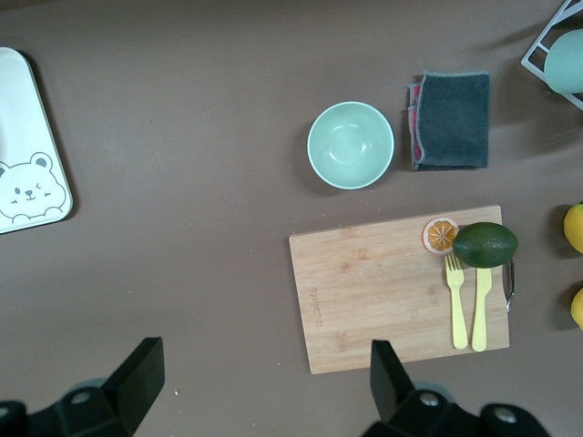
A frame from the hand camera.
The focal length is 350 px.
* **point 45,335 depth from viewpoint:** 60 cm
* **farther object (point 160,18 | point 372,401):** point 372,401
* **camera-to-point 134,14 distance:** 52 cm
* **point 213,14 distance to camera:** 52 cm
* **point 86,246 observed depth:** 58 cm
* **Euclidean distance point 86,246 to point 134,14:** 37 cm
